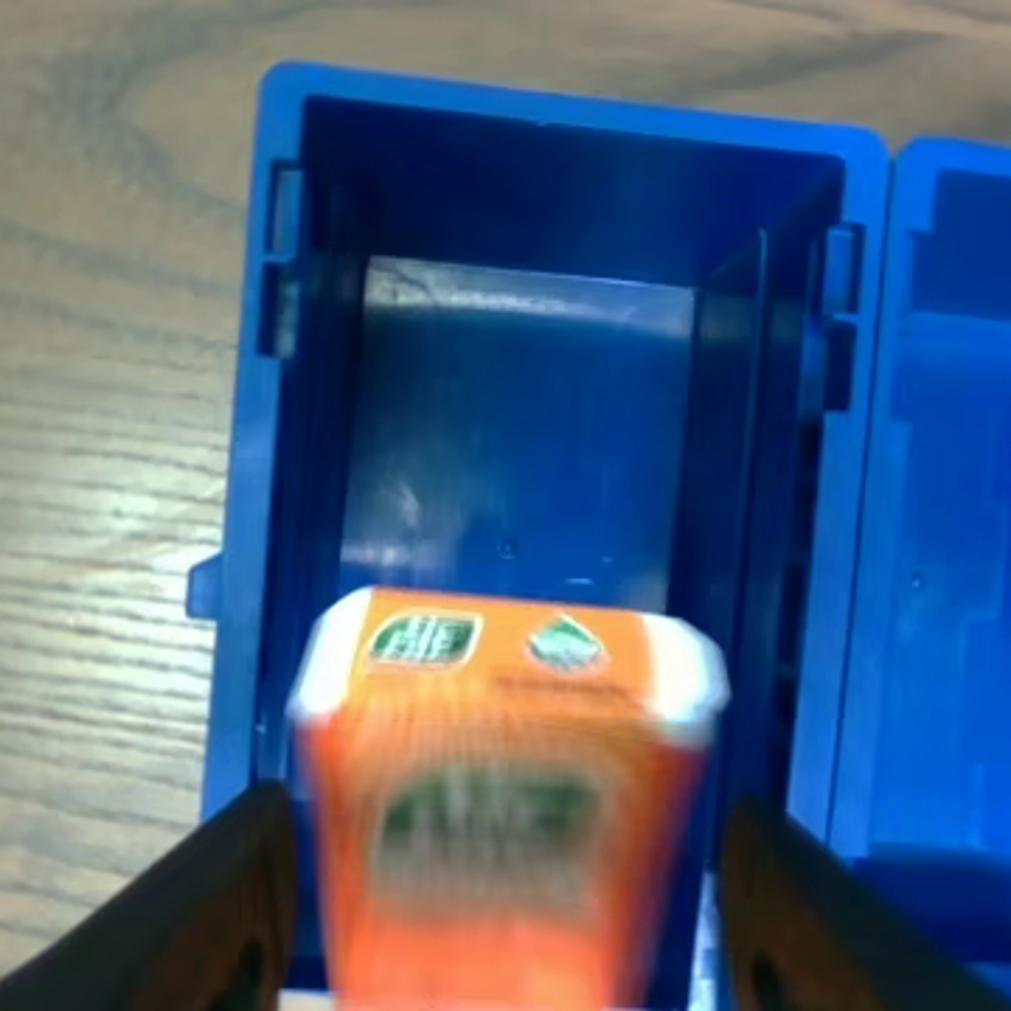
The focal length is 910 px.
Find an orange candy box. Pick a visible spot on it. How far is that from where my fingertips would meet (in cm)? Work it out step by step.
Where the fingertips would meet: at (490, 845), depth ≈ 9.6 cm
Orange candy box: at (506, 756), depth ≈ 7.4 cm
Ahead = object depth − fingertip depth = 7.4 − 9.6 = -2.2 cm
Right of the fingertips ≈ 0.1 cm
Down from the fingertips ≈ -1.5 cm
Straight-line distance = √(ahead² + right² + down²) = √((-2.2)² + 0.1² + (-1.5)²) = 2.7 cm
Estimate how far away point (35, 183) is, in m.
0.218
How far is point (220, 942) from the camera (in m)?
0.078
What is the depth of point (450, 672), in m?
0.076
